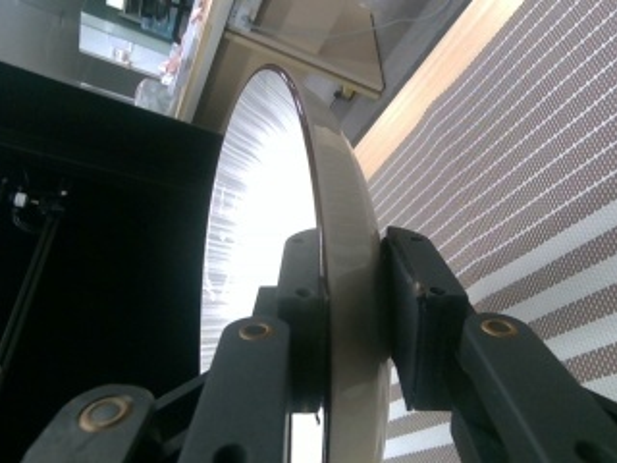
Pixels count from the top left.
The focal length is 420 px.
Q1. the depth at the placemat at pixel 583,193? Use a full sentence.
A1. The z-distance from the camera to the placemat at pixel 583,193 is 198 mm.

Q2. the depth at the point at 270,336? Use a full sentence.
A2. The z-distance from the camera to the point at 270,336 is 69 mm.

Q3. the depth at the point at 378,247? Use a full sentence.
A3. The z-distance from the camera to the point at 378,247 is 95 mm.

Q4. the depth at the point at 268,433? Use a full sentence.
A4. The z-distance from the camera to the point at 268,433 is 50 mm.

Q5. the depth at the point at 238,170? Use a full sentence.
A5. The z-distance from the camera to the point at 238,170 is 219 mm.

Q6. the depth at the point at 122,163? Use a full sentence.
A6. The z-distance from the camera to the point at 122,163 is 1418 mm.

